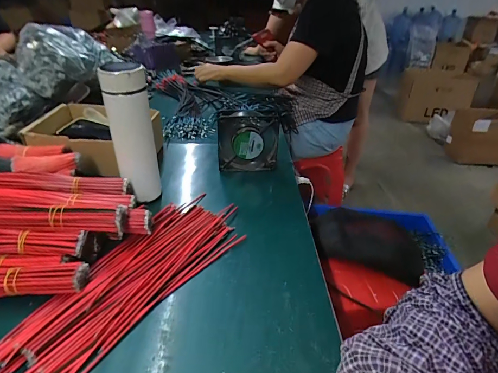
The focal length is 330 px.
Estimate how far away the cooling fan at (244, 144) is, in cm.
65.9
